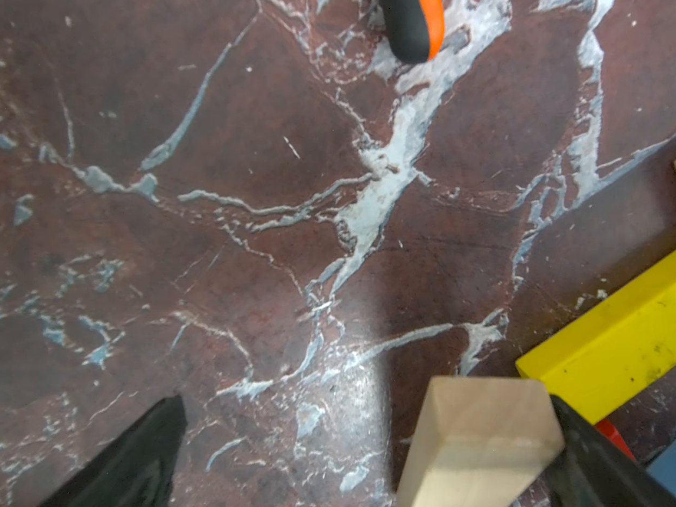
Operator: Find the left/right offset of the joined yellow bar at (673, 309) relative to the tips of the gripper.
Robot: 0.118 m to the right
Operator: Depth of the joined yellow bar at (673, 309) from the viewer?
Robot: approximately 0.136 m
